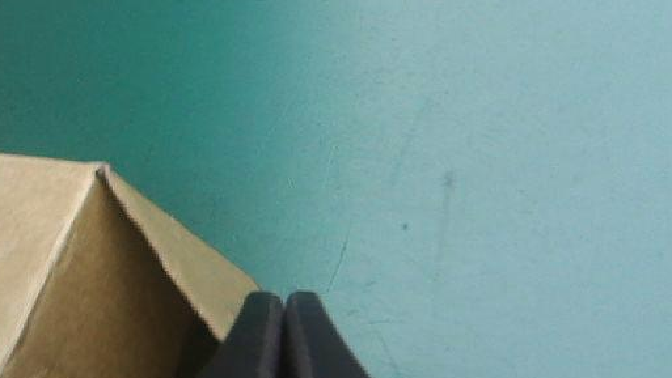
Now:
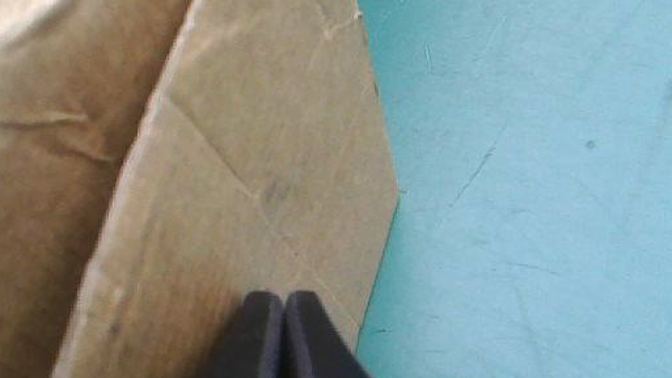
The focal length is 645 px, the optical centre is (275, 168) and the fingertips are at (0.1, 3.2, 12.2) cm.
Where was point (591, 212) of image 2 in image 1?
[415, 274]
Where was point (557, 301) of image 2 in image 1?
[407, 341]
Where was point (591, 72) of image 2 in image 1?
[396, 176]
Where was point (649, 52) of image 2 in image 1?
[429, 155]
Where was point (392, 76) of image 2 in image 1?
[269, 202]
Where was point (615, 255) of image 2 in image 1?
[435, 301]
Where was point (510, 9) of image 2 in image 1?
[337, 139]
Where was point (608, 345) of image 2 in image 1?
[443, 364]
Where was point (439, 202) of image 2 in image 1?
[320, 289]
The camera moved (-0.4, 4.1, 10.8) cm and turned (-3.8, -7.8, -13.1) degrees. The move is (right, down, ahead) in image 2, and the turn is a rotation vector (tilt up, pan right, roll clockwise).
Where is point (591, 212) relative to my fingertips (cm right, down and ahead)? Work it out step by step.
In image 1: (415, 274)
Lens distortion: small
Corrected for the turn = (415, 274) rotated by (3.8, 7.8, 13.1) degrees = (484, 274)
Disparity in x = 484 - 591 = -107 px
Pixels from centre = 484 - 275 = 209 px
Depth = (focal length * move right - pixels from centre * move ahead) / disparity = (645 * (-0.4) - 209 * 10.8) / (-107) = (-258 - 2257.2) / (-107) = -2515.2 / (-107) = 23.5 cm
Right of the camera ~ 11.4 cm
Down from the camera ~ 1.6 cm
From the fingertips = (right, down, depth) - fingertips = (11.4, 1.6, 23.5) - (0.1, 3.2, 12.2) = (11.3, -1.6, 11.3) cm
If I closed now, would that point be between the fingertips? no
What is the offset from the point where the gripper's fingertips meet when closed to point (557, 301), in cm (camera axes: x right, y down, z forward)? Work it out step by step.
In image 1: (407, 341)
Lens distortion: small
Corrected for the turn = (407, 341) rotated by (3.8, 7.8, 13.1) degrees = (459, 337)
Disparity in x = 459 - 557 = -98 px
Pixels from centre = 459 - 275 = 184 px
Depth = (focal length * move right - pixels from centre * move ahead) / disparity = (645 * (-0.4) - 184 * 10.8) / (-98) = (-258 - 1987.2) / (-98) = -2245.2 / (-98) = 22.9 cm
Right of the camera = (x - centre x) * depth / focal length = (557 - 275) * 22.9 / 645 = 10.0 cm
Down from the camera = (y - centre y) * depth / focal length = (301 - 168) * 22.9 / 645 = 4.7 cm
From the fingertips = (right, down, depth) - fingertips = (10.0, 4.7, 22.9) - (0.1, 3.2, 12.2) = (9.9, 1.5, 10.7) cm
If I closed now, would that point be between the fingertips? no
